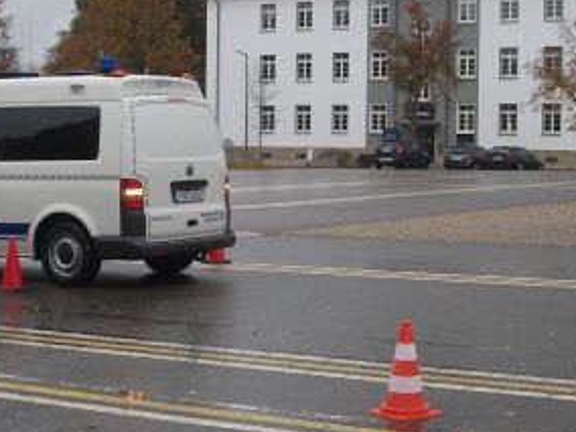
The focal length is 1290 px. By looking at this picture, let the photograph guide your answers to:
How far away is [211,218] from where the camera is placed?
14265 millimetres

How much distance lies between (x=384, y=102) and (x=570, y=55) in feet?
39.8

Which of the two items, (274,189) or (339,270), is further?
(274,189)

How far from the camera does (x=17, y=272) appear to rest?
13.4 metres

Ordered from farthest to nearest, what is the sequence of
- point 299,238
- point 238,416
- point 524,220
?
point 524,220
point 299,238
point 238,416

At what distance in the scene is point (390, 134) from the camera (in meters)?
73.6

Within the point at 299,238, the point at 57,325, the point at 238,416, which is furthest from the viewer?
the point at 299,238

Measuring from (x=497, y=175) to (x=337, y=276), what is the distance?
41.4 metres

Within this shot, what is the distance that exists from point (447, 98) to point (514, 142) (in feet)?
15.7

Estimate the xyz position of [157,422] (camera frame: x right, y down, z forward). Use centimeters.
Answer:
(-74, 117, 735)

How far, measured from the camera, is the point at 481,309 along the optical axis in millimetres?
12174

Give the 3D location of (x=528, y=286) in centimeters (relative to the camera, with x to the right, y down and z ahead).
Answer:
(260, 77, 1397)

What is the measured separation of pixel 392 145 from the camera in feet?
227

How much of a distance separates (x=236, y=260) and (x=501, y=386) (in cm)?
874

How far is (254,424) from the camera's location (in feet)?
23.9

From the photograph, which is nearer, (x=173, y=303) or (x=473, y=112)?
(x=173, y=303)

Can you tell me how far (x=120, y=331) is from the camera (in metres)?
10.8

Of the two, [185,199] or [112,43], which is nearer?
[185,199]

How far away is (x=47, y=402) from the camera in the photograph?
312 inches

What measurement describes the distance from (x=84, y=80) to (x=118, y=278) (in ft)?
7.71

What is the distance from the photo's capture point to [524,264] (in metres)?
16.4

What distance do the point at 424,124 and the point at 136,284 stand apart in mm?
64364

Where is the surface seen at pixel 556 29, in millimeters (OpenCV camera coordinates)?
(15519, -10775, 74622)
